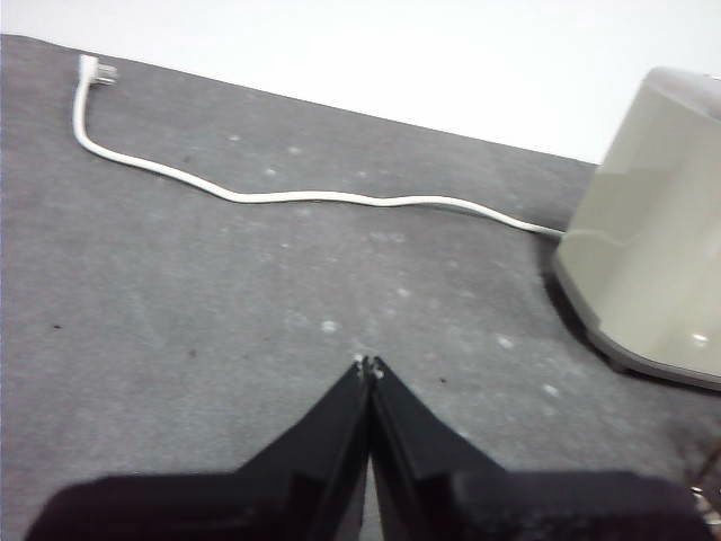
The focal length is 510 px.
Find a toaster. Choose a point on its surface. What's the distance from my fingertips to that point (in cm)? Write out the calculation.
Where the fingertips would meet: pixel (373, 394), depth: about 12.3 cm
Toaster: pixel (659, 237), depth: about 31.2 cm
Ahead = object depth - fingertip depth = 31.2 - 12.3 = 18.9 cm
Right of the fingertips: about 17.5 cm
Down from the fingertips: about -5.0 cm
Distance = sqrt(ahead^2 + right^2 + down^2) = sqrt(18.9^2 + 17.5^2 + (-5.0)^2) = 26.2 cm
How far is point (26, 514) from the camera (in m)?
0.195
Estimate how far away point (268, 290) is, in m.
0.344
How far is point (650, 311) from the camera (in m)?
0.325
